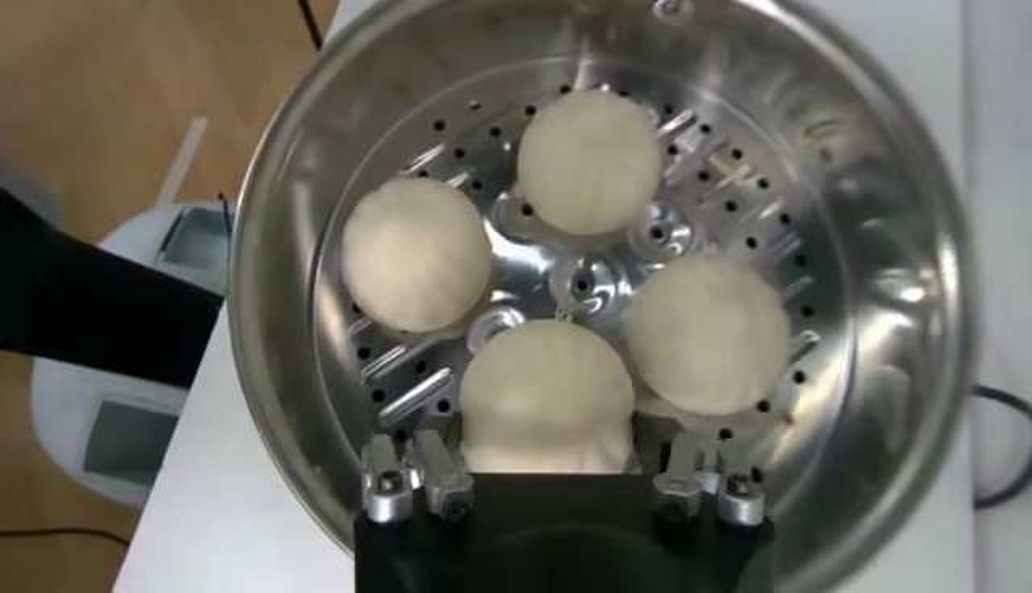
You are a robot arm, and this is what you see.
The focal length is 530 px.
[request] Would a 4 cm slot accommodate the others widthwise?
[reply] no
